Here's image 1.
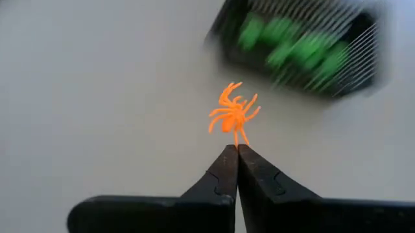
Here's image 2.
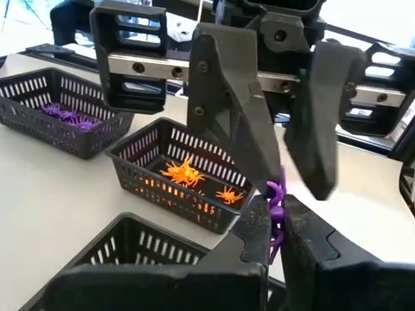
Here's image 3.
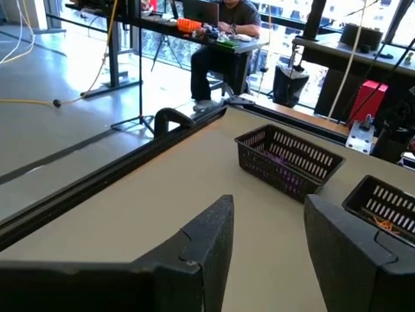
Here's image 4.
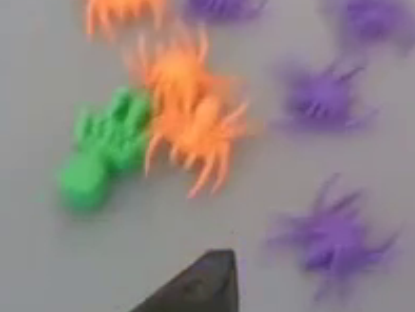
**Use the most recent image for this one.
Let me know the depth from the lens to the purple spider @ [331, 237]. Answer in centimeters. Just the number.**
17.2

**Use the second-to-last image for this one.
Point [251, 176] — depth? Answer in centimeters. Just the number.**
45.6

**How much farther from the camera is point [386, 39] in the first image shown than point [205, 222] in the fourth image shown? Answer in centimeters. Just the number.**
9.2

